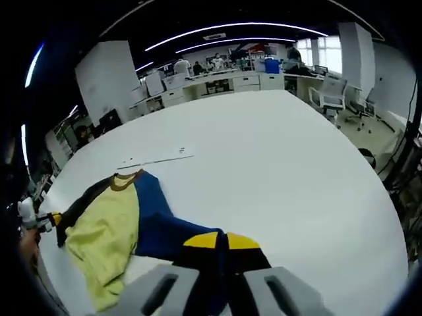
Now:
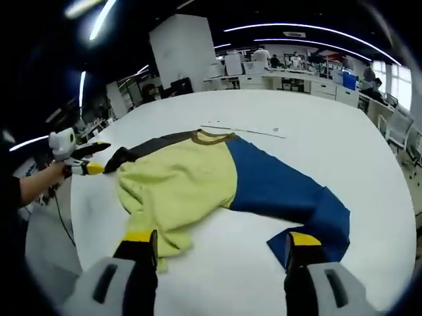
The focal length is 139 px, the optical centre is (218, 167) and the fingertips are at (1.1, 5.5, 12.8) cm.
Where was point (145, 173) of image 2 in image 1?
[82, 234]
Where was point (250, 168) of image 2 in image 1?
[152, 206]
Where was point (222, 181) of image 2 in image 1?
[132, 227]
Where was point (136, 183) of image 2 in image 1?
[79, 245]
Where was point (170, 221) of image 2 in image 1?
[105, 276]
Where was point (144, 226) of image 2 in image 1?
[94, 284]
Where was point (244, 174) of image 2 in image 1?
[146, 214]
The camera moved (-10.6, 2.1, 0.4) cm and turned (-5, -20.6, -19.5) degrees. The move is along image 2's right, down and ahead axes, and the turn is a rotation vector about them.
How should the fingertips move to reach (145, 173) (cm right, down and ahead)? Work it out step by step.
In image 1: (82, 234)
Lens distortion: too large to triangulate
Estimated depth ≈ 29.7 cm
Right of the camera ≈ -17.3 cm
Down from the camera ≈ 1.3 cm
From the fingertips = (right, down, depth) - fingertips = (-17.3, 1.3, 29.7) - (1.1, 5.5, 12.8) = (-18.4, -4.2, 16.9) cm
Would the fingertips close on that exact spot? no
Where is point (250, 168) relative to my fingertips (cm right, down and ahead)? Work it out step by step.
In image 1: (152, 206)
Lens distortion: too large to triangulate
Estimated depth ≈ 26.2 cm
Right of the camera ≈ 6.2 cm
Down from the camera ≈ 0.1 cm
From the fingertips = (right, down, depth) - fingertips = (6.2, 0.1, 26.2) - (1.1, 5.5, 12.8) = (5.1, -5.4, 13.4) cm
Would the fingertips close on that exact spot? no
